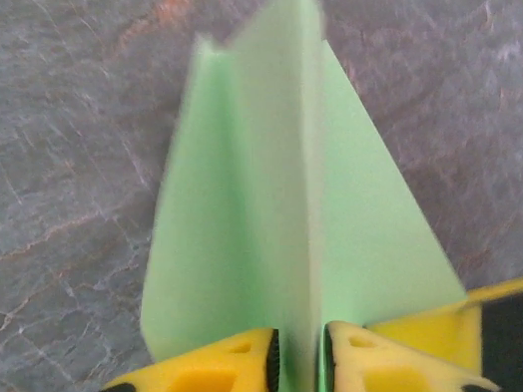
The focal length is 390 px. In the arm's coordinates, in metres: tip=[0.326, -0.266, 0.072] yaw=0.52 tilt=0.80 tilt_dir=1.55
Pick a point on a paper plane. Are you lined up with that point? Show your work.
Paper plane: pixel (268, 217)
Spot straight below the gripper: (229, 324)
Error right in the image ~ 0.013 m
Error up in the image ~ 0.039 m
Image right, in the arm's axes = (cos(yaw), sin(yaw)) = (cos(0.52), sin(0.52)) = (0.868, 0.497)
Image up, in the arm's axes = (-sin(yaw), cos(yaw)) = (-0.497, 0.868)
Move = error right * image right + error up * image up = 0.013 * (0.868, 0.497) + 0.039 * (-0.497, 0.868) = (-0.008, 0.040) m
Goal = tip + move = (0.326, -0.266) + (-0.008, 0.040) = (0.318, -0.226) m
Distance to move = sqrt((-0.008)**2 + 0.040**2) = 0.041 m
Lined up (within 0.02 m)? 0.041 >= 0.02, so no
